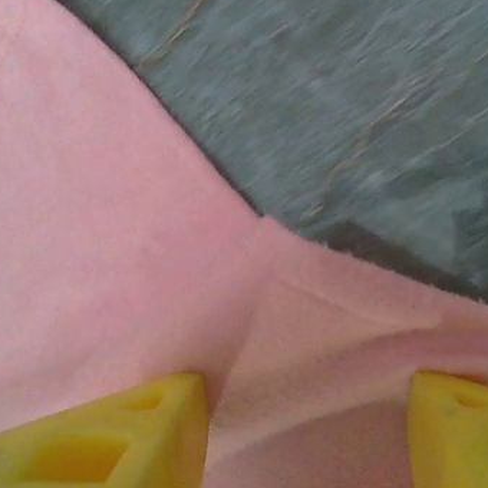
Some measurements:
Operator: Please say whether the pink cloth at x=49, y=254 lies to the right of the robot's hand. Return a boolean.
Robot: False
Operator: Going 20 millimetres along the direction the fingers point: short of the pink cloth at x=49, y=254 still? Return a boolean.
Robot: True
